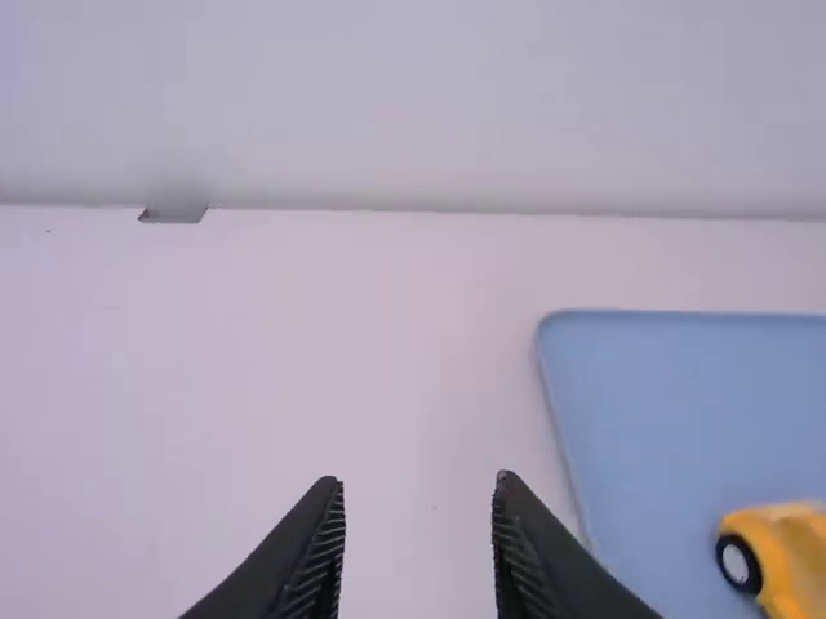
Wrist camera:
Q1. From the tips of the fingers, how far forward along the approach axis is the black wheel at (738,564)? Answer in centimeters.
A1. 10.7 centimeters

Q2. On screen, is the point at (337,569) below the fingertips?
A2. yes

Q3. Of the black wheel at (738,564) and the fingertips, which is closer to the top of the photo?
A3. the fingertips

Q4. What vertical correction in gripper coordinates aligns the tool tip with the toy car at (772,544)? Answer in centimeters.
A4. 13.1 centimeters down

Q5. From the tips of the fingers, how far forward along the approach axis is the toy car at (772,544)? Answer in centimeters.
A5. 9.8 centimeters

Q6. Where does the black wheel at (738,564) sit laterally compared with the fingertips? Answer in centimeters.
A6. 16.6 centimeters to the right

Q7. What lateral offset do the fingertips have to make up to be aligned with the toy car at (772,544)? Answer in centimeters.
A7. 17.0 centimeters to the right

